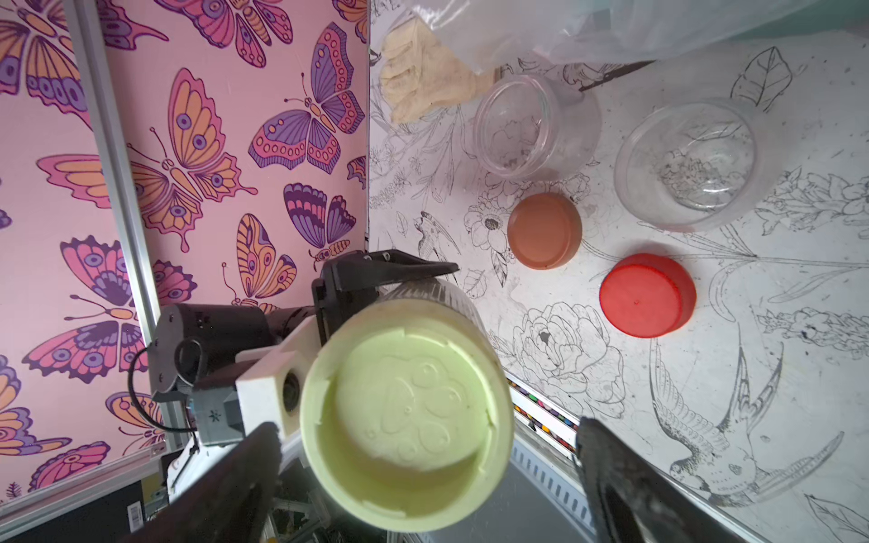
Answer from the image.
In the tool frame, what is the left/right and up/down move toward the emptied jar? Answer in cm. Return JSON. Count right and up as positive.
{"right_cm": 8.8, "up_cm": 7.7}
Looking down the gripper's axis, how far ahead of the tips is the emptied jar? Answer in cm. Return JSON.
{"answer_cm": 20.9}
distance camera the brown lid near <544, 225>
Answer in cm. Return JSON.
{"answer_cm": 34.3}
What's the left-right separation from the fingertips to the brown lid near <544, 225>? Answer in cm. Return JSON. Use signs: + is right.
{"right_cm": 12.9}
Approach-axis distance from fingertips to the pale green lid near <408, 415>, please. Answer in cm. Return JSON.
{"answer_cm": 2.0}
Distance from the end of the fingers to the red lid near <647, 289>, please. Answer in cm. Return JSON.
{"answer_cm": 26.1}
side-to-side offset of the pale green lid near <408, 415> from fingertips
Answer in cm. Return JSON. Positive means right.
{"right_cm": -0.8}
